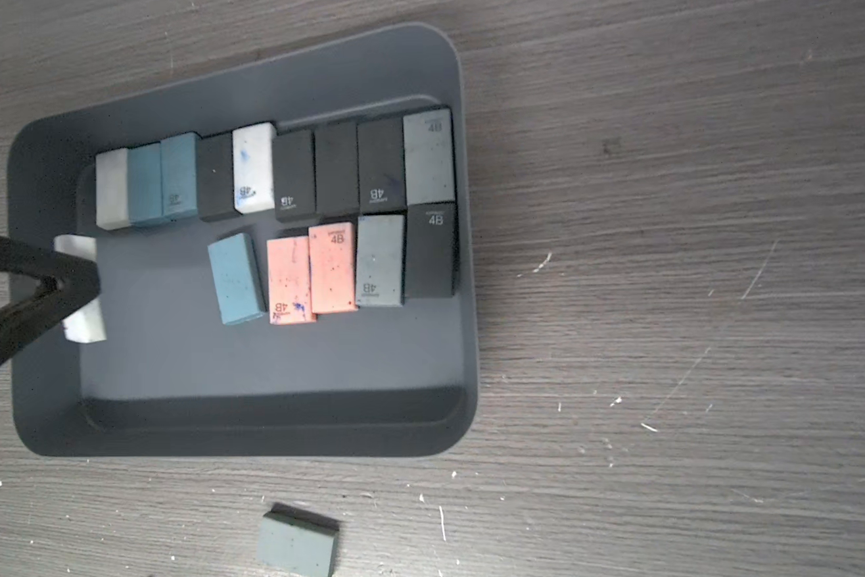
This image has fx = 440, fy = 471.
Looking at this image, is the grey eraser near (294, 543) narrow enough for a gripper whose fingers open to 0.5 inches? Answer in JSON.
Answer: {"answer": false}
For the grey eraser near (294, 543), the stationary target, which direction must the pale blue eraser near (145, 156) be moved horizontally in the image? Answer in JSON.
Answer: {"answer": "right"}
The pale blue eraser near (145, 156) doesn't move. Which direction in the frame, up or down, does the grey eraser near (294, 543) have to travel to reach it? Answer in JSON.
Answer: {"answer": "up"}
